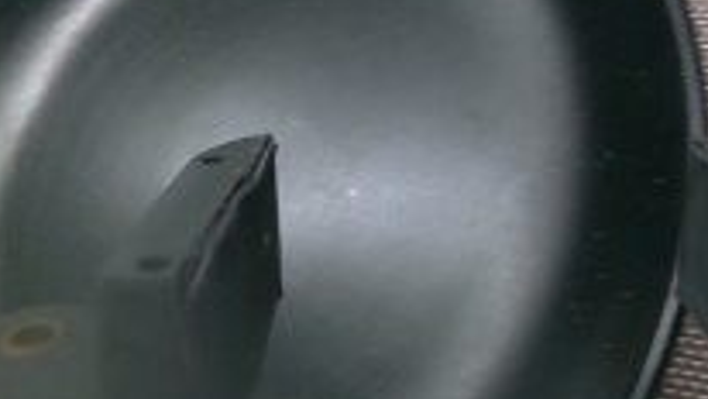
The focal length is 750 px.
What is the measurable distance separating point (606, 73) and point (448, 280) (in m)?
0.051

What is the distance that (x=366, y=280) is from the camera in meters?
0.157

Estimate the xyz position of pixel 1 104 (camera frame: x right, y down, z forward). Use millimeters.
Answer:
(-97, -27, 215)

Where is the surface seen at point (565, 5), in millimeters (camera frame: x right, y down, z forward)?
(43, -40, 148)

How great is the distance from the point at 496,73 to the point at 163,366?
0.347 ft

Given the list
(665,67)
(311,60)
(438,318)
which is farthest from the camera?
(311,60)

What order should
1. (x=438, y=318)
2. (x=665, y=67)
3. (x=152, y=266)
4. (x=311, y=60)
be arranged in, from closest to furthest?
(x=152, y=266), (x=665, y=67), (x=438, y=318), (x=311, y=60)

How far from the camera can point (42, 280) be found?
0.637 feet

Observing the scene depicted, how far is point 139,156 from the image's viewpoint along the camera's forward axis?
19.4 centimetres

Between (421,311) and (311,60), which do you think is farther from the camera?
(311,60)

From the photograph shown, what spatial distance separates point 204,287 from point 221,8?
5.29 inches

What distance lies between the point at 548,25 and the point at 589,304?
0.059m

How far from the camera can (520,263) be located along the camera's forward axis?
14.2cm

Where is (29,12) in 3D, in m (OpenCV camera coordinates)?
(-0.092, -0.054, 0.217)

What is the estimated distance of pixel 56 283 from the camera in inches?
7.56

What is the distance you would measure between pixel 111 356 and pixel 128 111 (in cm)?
13.8

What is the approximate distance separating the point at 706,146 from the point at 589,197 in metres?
0.046

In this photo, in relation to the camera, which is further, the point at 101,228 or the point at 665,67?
the point at 101,228

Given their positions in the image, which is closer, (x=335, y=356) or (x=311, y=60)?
(x=335, y=356)

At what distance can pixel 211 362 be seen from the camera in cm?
7.9

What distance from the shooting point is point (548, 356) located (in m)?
0.131

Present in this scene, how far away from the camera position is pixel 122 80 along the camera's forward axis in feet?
0.668

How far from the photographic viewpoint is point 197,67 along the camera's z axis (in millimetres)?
194
